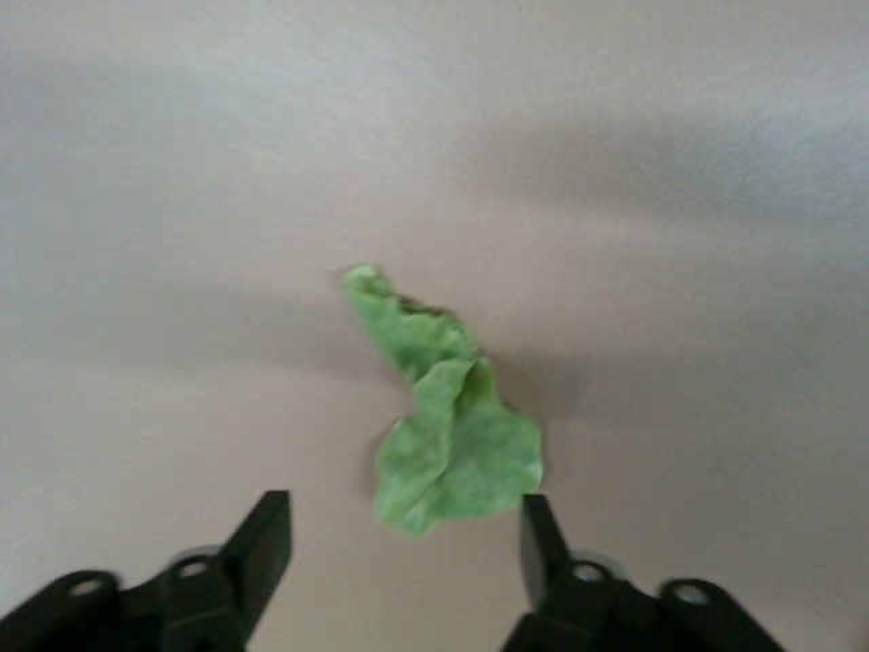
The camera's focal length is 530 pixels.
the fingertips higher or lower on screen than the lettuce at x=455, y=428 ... lower
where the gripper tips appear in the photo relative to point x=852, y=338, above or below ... below
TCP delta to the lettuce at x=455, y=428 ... right: 0.7 in, up: 0.3 in, forward: 3.7 in
